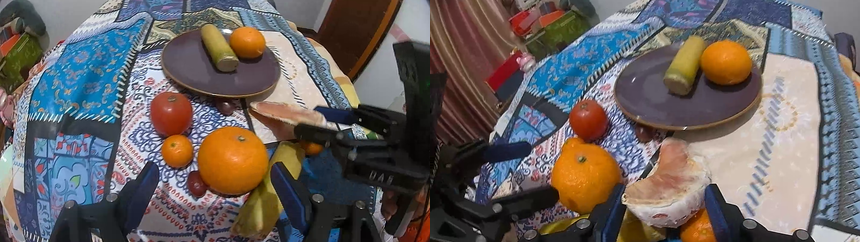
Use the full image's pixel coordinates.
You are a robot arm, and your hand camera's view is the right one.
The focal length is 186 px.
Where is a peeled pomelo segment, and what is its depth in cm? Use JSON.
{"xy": [670, 187], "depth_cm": 11.1}
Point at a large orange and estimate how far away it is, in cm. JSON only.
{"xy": [584, 174], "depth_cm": 13.6}
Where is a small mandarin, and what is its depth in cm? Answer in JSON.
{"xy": [699, 234], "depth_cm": 11.5}
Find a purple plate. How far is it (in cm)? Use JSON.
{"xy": [645, 102], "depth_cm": 22.2}
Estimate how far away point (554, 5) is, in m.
0.994
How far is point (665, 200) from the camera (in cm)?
10.4
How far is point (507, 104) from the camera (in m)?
0.724
